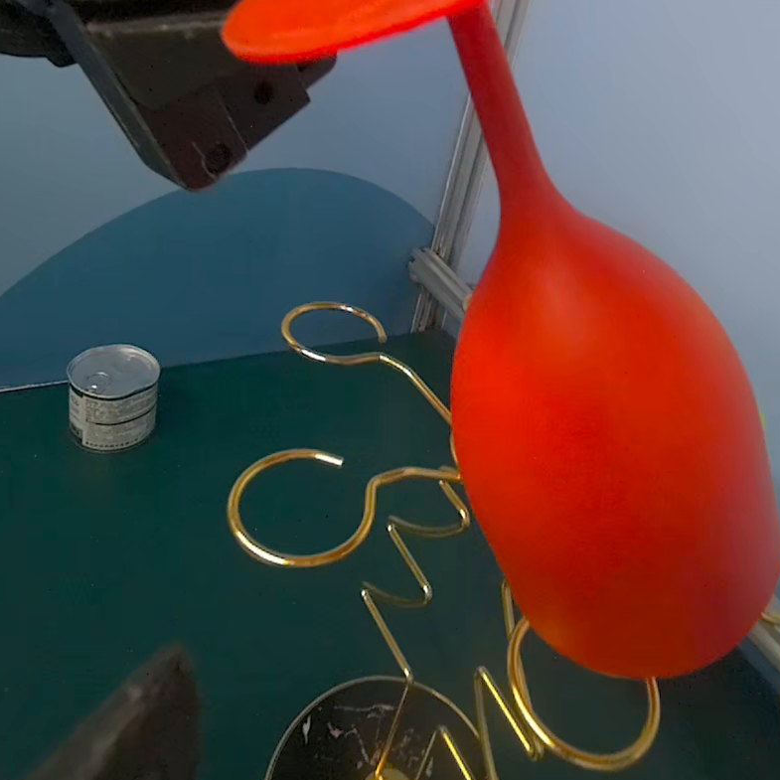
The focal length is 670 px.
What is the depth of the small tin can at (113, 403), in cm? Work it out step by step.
Physical span ≈ 9.4 cm
Opposite edges: (113, 345), (113, 451)
Span in the image = 451 − 345 = 106 px
Distance = focal length × physical span ÷ span in the image = 670 × 9.4 ÷ 106 = 59.4 cm
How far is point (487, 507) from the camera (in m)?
0.163
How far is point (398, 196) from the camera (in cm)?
87.7
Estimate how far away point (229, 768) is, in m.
0.434
